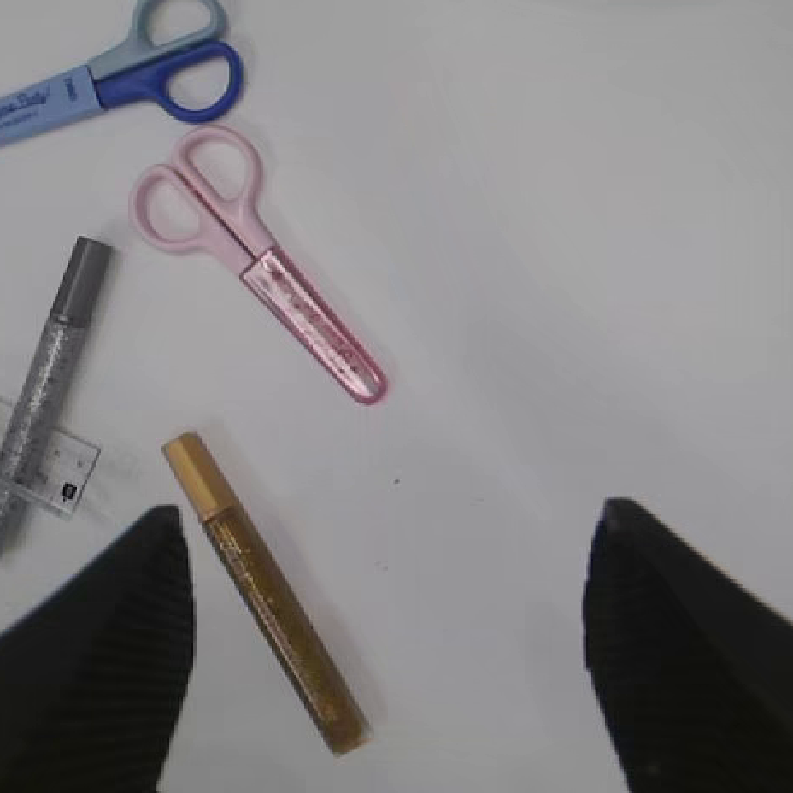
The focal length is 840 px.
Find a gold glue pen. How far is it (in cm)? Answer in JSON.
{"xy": [253, 569], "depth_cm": 30.5}
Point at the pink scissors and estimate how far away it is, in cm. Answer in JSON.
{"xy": [234, 236], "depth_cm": 31.6}
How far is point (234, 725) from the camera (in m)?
0.317
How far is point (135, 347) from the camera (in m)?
0.322
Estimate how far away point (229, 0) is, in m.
0.320
